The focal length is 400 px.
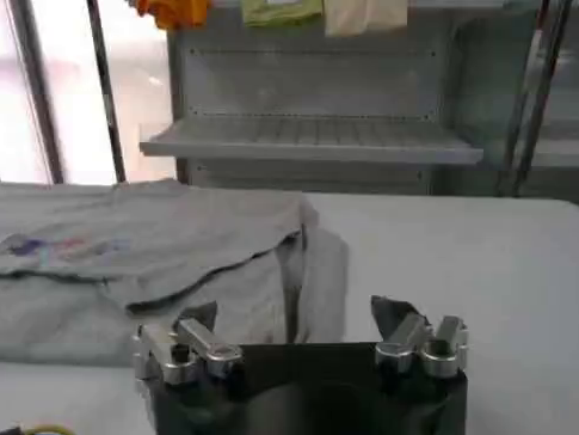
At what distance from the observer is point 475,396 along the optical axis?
27.1 cm

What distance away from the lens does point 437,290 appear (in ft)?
1.327

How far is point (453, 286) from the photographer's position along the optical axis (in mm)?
415

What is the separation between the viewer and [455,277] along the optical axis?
17.01 inches

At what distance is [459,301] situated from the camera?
1.259ft

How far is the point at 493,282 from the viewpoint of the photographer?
0.418 meters

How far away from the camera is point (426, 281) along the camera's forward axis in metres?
0.424
